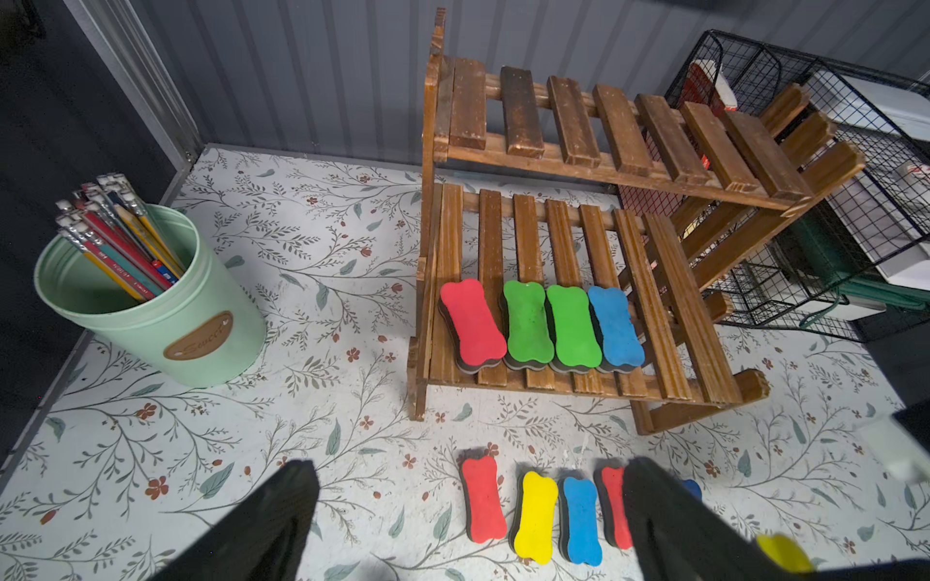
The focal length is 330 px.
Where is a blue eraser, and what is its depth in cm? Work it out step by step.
Location: (625, 356)
Opposite edges: (611, 288), (623, 371)
Size in the image = √((623 − 611)² + (371 − 288)²) = 84 px
Physical size ≈ 7.1 cm
Distance from the camera = focal length × physical size ÷ size in the image = 330 × 7.1 ÷ 84 = 27.9 cm
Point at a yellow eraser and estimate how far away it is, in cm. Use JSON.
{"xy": [540, 489], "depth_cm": 34.4}
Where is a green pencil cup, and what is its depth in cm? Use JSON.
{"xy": [195, 331], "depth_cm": 28.8}
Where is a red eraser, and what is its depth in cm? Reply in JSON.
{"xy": [479, 470], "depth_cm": 34.1}
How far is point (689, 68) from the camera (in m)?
0.497
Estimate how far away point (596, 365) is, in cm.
25.9
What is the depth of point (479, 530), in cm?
31.7
